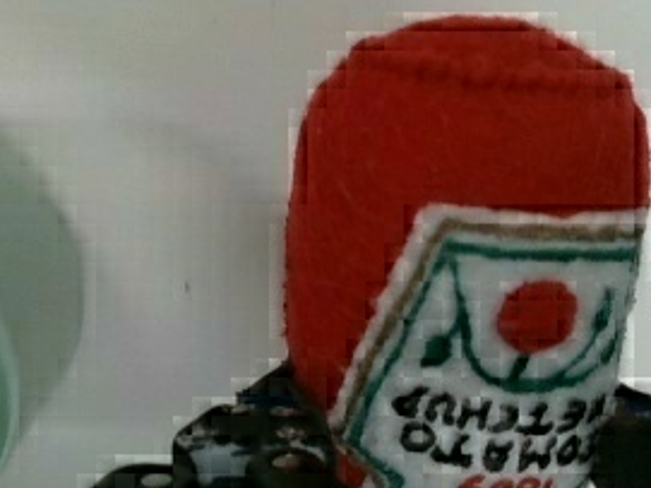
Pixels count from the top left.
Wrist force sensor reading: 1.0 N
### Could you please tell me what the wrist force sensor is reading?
The wrist force sensor is reading 1.0 N.

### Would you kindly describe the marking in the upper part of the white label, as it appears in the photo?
A red circle with green vine-like lines

### distance the surface at (608, 8) and the ketchup bottle located at (472, 272)
Approx. 5.3 inches.

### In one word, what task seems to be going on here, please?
Grasping

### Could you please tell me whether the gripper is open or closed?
The gripper appears to be closed around the soft red object.

